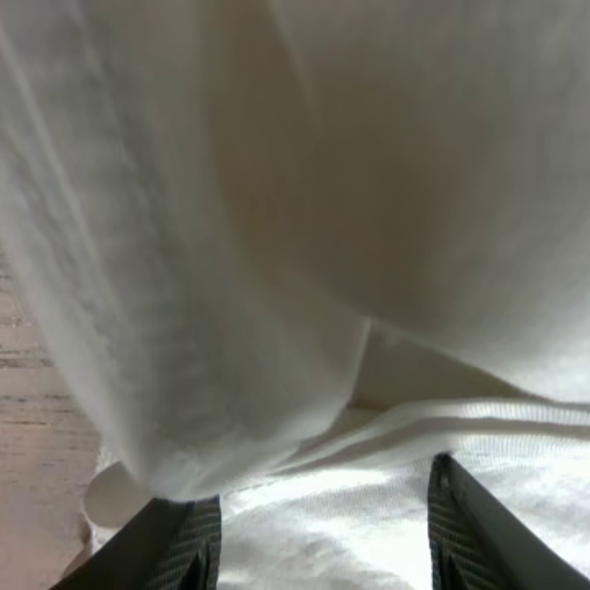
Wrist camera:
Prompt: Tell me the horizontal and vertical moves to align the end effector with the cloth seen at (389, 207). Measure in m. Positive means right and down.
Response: (0.01, -0.05)

